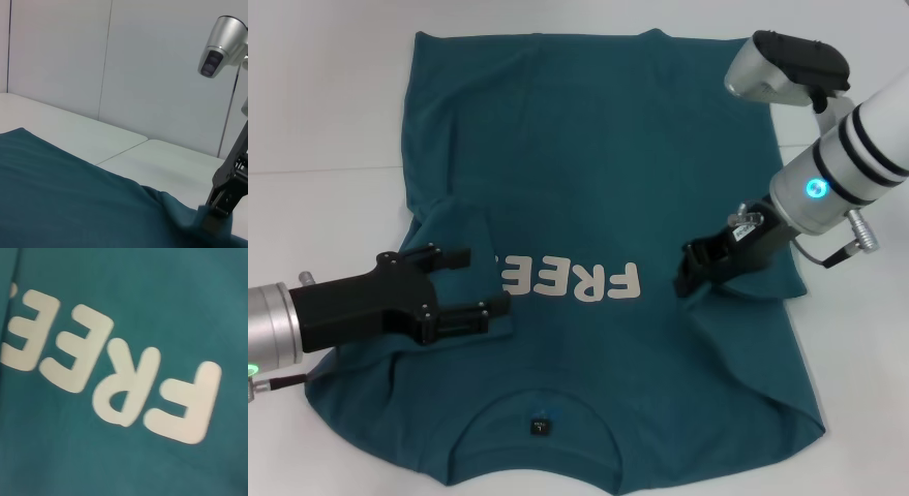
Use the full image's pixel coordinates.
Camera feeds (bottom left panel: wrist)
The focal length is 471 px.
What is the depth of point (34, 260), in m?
0.333
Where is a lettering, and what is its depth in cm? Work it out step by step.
Pixel: (112, 377)
Endpoints: (105, 377), (150, 390)
Span in the image = √((150 − 105)² + (390 − 377)²) = 47 px
Actual span ≈ 2.9 cm
Distance = focal length × actual span / span in the image = 471 × 2.9 / 47 = 29.1 cm
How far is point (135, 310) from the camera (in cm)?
29.0
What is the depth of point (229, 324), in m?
0.264
